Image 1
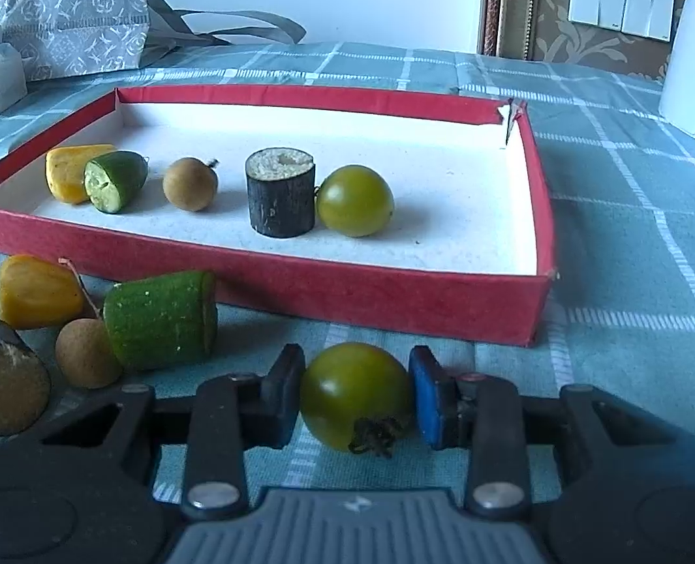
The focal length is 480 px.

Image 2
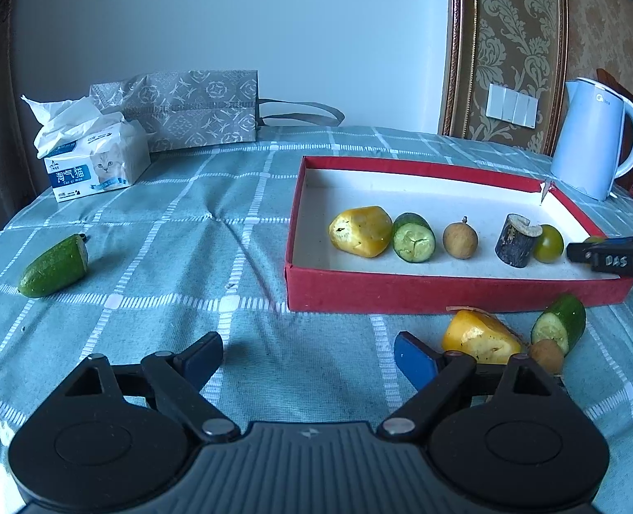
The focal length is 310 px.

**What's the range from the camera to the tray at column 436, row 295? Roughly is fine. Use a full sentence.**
The distance from the camera to the tray at column 436, row 295 is 167 millimetres.

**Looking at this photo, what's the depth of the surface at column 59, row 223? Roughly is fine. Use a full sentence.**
The image puts the surface at column 59, row 223 at a depth of 262 millimetres.

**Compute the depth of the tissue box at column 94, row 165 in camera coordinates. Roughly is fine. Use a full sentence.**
Relative to the camera, the tissue box at column 94, row 165 sits at a depth of 298 millimetres.

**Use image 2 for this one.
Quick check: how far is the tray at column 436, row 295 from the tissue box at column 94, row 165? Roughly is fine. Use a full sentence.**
The Euclidean distance from the tray at column 436, row 295 to the tissue box at column 94, row 165 measures 393 millimetres.

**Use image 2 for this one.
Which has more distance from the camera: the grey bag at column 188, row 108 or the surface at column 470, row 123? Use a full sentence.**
Measured from the camera, the farther of the surface at column 470, row 123 and the grey bag at column 188, row 108 is the surface at column 470, row 123.

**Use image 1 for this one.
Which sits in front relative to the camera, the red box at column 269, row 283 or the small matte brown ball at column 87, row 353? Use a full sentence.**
Between the red box at column 269, row 283 and the small matte brown ball at column 87, row 353, the one that comes first in depth is the small matte brown ball.

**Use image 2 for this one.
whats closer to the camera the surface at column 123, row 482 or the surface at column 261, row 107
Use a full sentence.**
Looking at the surface at column 123, row 482 and the surface at column 261, row 107, what sits nearer the lens is the surface at column 123, row 482.

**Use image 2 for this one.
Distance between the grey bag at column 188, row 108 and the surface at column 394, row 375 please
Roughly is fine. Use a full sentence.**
The straight-line distance between the grey bag at column 188, row 108 and the surface at column 394, row 375 is 458 millimetres.

